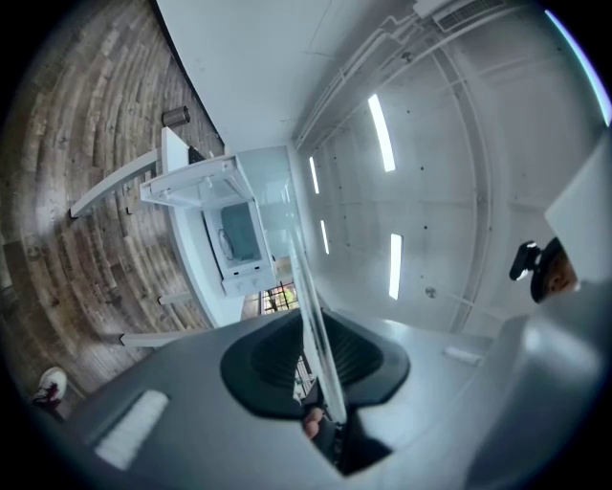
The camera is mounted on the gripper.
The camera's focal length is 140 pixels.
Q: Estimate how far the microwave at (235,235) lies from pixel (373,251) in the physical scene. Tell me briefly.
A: They're about 3.52 m apart.
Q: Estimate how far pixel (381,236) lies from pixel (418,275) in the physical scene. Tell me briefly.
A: They're about 1.21 m apart.
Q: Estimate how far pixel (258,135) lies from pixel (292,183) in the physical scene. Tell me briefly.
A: They're about 1.99 m apart.
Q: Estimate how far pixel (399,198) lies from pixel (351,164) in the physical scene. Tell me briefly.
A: They're about 1.79 m apart.
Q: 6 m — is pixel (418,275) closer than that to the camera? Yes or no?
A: yes
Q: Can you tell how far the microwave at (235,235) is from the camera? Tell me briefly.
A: I'd estimate 0.75 m.
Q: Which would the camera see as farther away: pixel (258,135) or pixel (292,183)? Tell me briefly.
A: The more distant is pixel (292,183).
